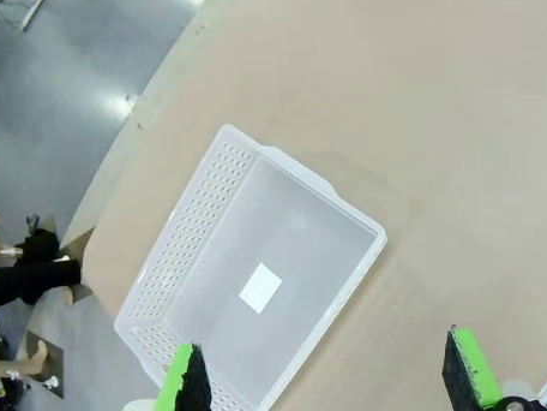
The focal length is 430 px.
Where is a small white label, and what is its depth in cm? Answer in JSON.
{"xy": [259, 287], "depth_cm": 49.8}
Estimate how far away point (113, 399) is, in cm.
161.6
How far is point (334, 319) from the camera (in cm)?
46.1
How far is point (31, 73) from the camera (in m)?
2.175
